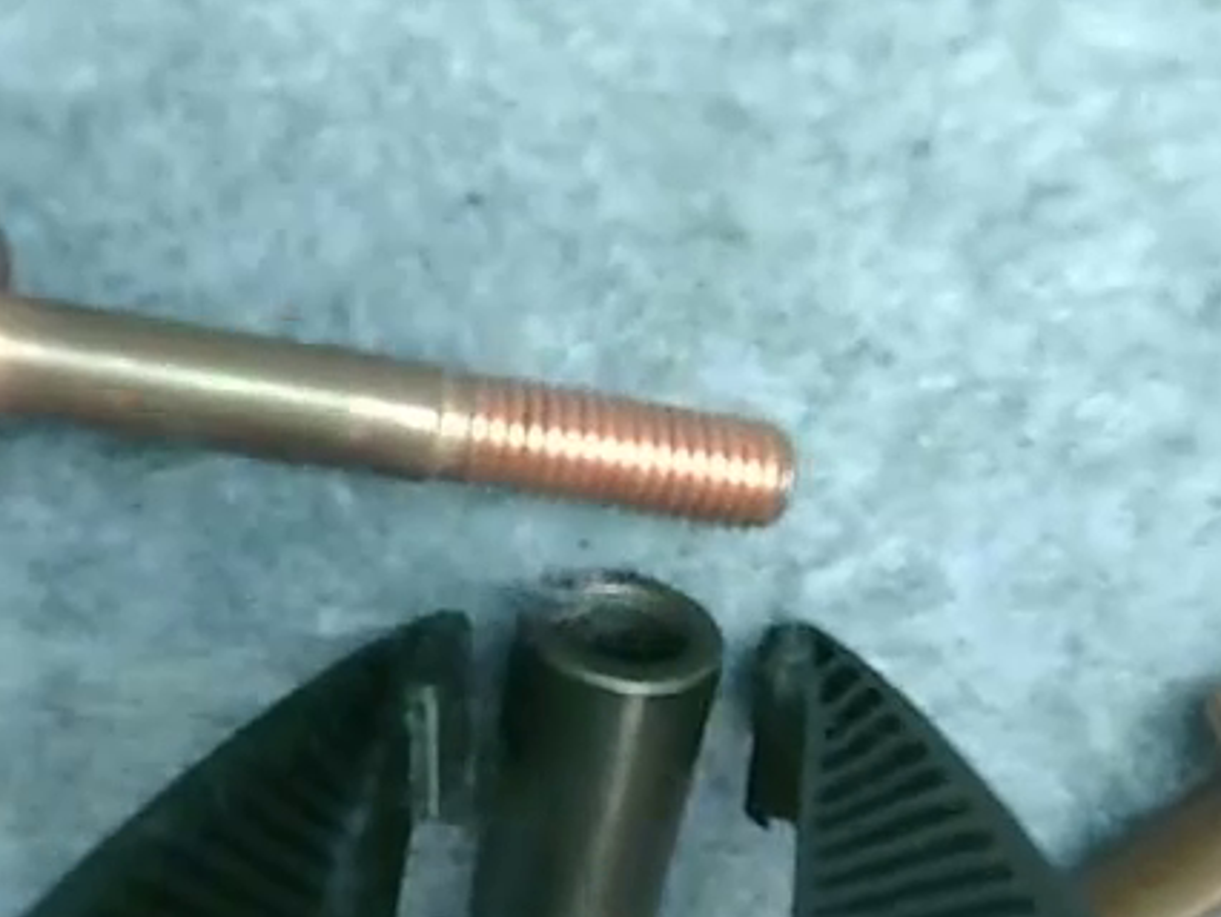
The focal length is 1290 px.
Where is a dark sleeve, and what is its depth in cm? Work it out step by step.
Location: (591, 789)
Endpoints: (491, 753), (685, 805)
Size in pixels = √((685 − 491)² + (805 − 753)²) = 201 px
Actual size ≈ 1.7 cm
Distance from the camera = focal length × actual size / size in pixels = 1290 × 1.7 / 201 = 10.9 cm
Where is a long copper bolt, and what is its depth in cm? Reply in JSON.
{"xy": [290, 399], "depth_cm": 10.1}
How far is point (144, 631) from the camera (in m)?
0.122
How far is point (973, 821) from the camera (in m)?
0.095
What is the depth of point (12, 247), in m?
0.106
